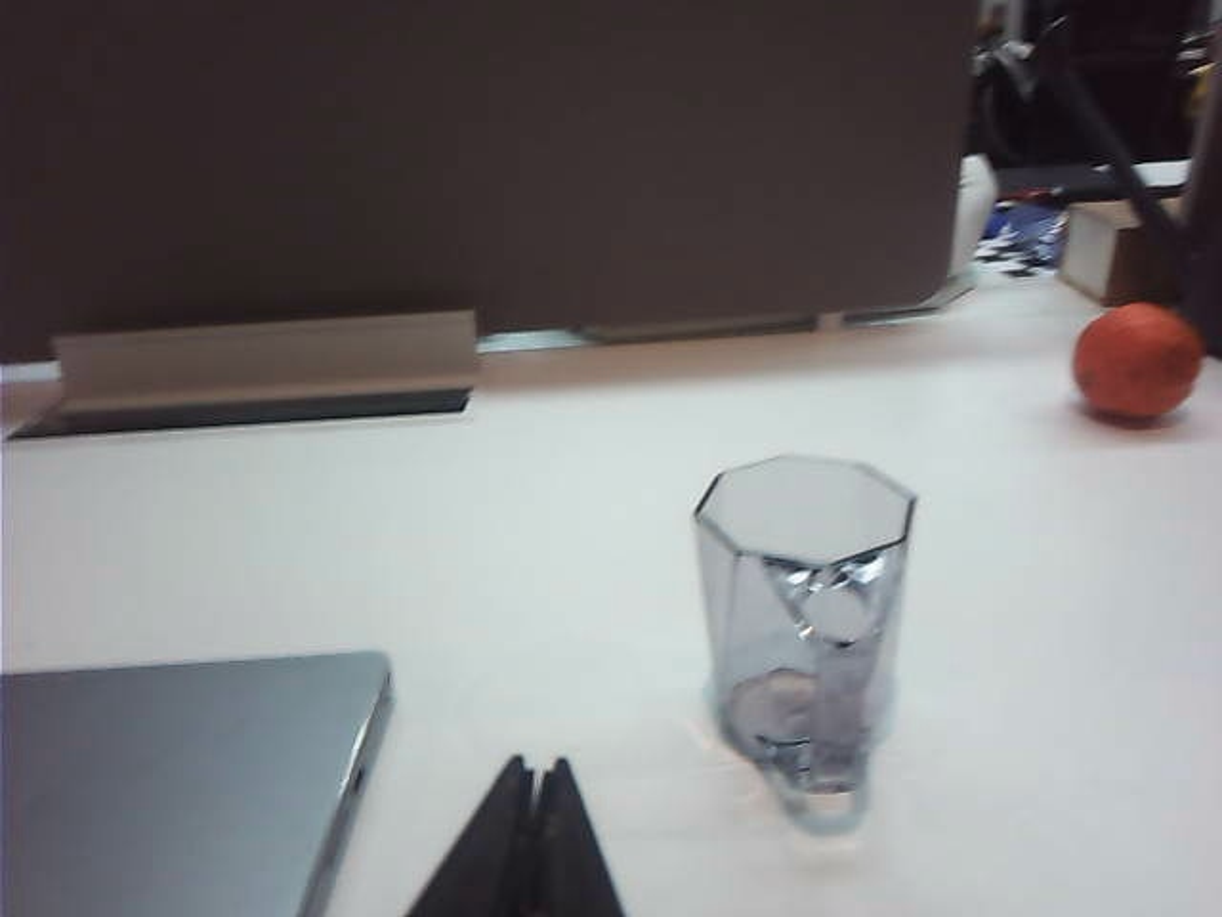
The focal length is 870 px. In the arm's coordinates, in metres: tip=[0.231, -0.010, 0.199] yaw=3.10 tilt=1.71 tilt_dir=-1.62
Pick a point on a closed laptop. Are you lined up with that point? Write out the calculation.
Closed laptop: pixel (180, 772)
Going straight down, the gripper lands: below the picture
Gap right in the picture ≈ -0.176 m
Gap up in the picture ≈ 0.182 m
Picture right, in the arm's axes = (cos(yaw), sin(yaw)) = (cos(3.10), sin(3.10)) = (-0.999, 0.042)
Picture up, in the arm's axes = (-sin(yaw), cos(yaw)) = (-0.042, -0.999)
Move = gap right · picture right + gap up · picture up = -0.176 · (-0.999, 0.042) + 0.182 · (-0.042, -0.999) = (0.168, -0.189) m
New position = tip + move = (0.231, -0.010) + (0.168, -0.189) = (0.399, -0.199) m
Length of the move = √(0.168² + (-0.189)²) = 0.253 m
Lined up (within 0.02 m)? 0.253 ≥ 0.02, so no
